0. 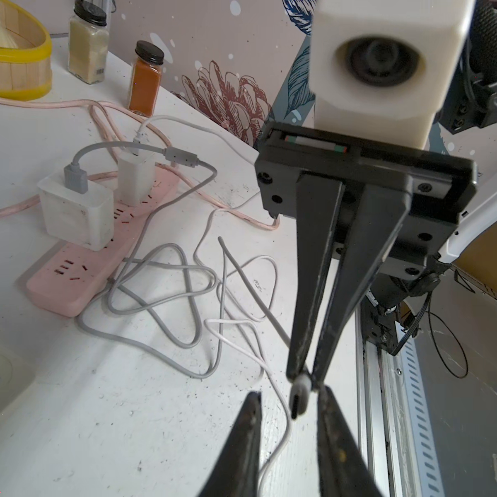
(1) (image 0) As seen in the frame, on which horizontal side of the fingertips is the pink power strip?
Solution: left
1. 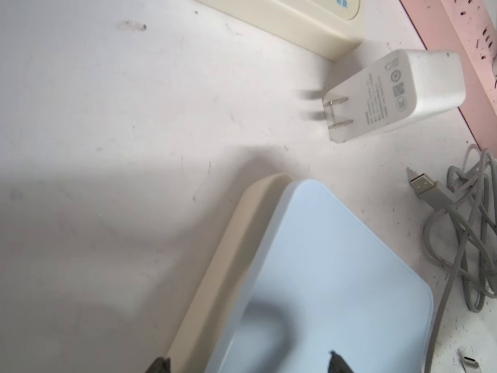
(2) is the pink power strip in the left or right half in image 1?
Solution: right
